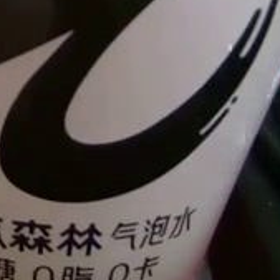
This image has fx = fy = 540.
how far apart the spot at [27, 231] and the bottle located at [88, 52]
In millimetres, please. Answer in JSON. -> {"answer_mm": 28}
how far apart the spot at [118, 53] and the spot at [231, 267]
In millimetres, please. Answer in JSON. -> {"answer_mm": 50}
how far apart the spot at [136, 183] and the spot at [75, 255]
In millimetres, please. Answer in JSON. -> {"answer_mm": 14}
how far apart the spot at [259, 224] and the spot at [78, 262]
In millimetres, please. Answer in JSON. -> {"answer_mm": 29}
Give me the depth of the bottle located at [88, 52]. In millimetres, please. Answer in JSON. -> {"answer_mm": 61}
Find the depth of the spot at [78, 262]. In millimetres, please. Answer in JSON. -> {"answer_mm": 79}
